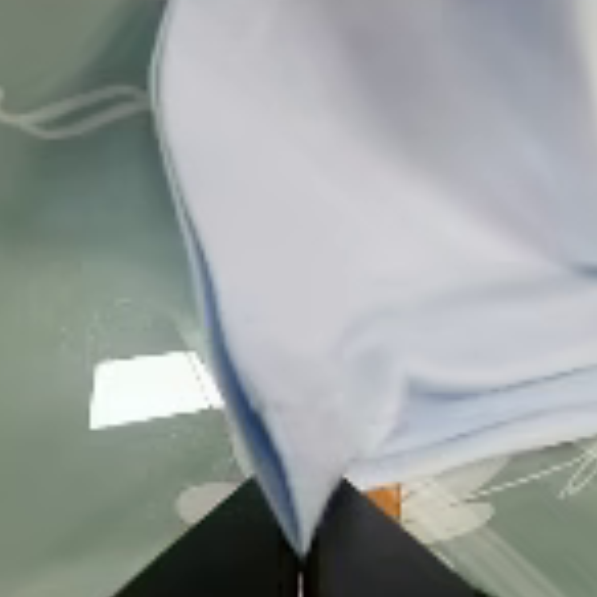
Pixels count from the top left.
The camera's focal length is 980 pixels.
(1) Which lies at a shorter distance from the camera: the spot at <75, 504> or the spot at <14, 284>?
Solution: spot at <14, 284>
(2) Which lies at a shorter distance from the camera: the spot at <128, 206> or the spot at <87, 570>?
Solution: spot at <128, 206>
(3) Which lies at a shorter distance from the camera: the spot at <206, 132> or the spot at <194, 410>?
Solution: spot at <206, 132>
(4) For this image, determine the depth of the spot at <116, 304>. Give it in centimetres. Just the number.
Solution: 18.7
